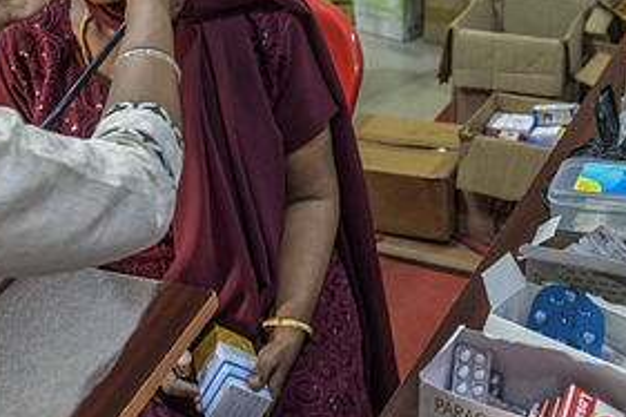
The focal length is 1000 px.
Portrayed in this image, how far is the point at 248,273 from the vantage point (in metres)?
1.61

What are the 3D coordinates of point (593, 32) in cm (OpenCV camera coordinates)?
(88, -55, 304)

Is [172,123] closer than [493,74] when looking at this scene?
Yes

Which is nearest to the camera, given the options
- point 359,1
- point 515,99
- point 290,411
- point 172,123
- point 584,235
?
point 172,123

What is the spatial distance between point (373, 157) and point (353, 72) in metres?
1.12

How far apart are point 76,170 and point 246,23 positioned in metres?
0.76

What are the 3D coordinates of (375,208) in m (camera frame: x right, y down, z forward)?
(0.20, 0.00, 3.16)

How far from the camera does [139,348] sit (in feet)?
3.86

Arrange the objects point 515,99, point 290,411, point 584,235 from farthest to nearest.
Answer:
point 515,99 → point 290,411 → point 584,235

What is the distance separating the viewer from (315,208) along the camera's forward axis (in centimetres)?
174

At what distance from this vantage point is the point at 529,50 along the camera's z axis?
9.83ft

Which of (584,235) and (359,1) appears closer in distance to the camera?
(584,235)

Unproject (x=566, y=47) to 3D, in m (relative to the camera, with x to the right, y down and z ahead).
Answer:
(0.78, -0.49, 2.98)

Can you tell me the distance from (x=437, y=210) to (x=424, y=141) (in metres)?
0.26

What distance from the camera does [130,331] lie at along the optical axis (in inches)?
47.6

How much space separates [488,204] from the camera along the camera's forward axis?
9.92ft

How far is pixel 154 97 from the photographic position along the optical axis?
111cm

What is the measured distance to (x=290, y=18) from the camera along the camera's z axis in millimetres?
1670

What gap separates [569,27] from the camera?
323 cm

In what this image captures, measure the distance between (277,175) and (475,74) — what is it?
159 cm

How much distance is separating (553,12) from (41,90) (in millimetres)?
2088

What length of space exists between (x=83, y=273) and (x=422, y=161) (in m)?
1.89

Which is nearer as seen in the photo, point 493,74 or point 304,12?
point 304,12
